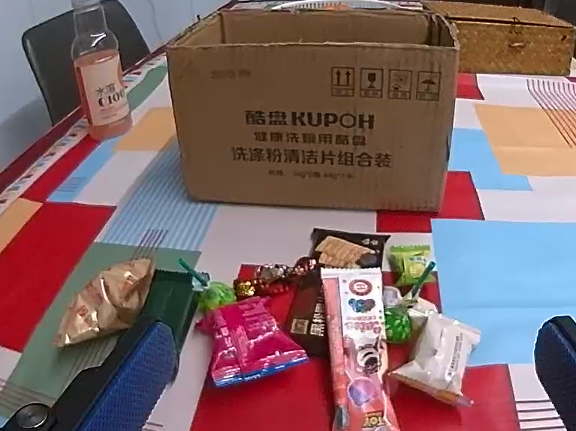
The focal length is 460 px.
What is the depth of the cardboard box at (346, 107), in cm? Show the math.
Actual span ≈ 22.7 cm
Edges: (172, 101), (454, 111)
Span in pixels = √((454 − 172)² + (111 − 101)²) = 282 px
Depth = focal length × actual span ÷ span in pixels = 460 × 22.7 ÷ 282 = 37.0 cm
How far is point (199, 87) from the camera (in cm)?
35.0
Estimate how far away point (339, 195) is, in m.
0.40
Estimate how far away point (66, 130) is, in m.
0.56
